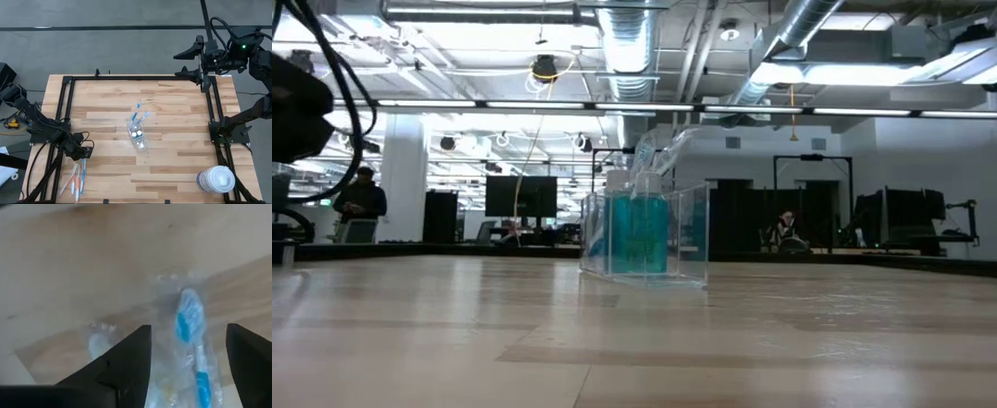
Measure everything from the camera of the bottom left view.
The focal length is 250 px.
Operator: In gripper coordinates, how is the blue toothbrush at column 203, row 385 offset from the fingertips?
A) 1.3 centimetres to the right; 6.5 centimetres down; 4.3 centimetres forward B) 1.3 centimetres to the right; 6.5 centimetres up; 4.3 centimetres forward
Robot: A)
